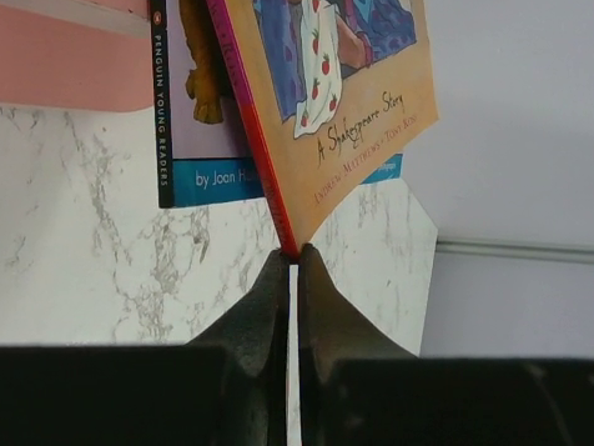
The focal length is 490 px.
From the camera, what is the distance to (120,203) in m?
0.342

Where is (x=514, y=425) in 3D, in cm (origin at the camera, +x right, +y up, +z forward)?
(1.4, -1.3, 3.1)

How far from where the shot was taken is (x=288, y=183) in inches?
5.31

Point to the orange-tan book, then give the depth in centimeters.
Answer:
[318, 49], 14.4 centimeters

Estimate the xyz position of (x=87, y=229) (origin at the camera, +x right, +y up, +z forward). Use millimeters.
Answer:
(-138, -4, 322)

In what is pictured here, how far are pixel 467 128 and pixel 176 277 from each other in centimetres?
42.5

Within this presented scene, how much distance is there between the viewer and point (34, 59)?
0.838 feet

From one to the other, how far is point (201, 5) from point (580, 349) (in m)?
0.955

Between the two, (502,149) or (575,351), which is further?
(575,351)

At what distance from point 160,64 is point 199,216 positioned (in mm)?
303

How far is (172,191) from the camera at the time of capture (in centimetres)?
11.5

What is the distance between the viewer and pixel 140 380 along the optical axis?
33mm

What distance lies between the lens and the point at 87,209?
321mm

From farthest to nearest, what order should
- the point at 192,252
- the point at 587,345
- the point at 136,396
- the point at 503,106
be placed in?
the point at 587,345 > the point at 503,106 > the point at 192,252 > the point at 136,396

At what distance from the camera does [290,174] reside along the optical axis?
5.30 inches

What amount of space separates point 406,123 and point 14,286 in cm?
23.8

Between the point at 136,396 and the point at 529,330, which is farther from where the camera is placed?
the point at 529,330

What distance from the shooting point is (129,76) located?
1.006 ft
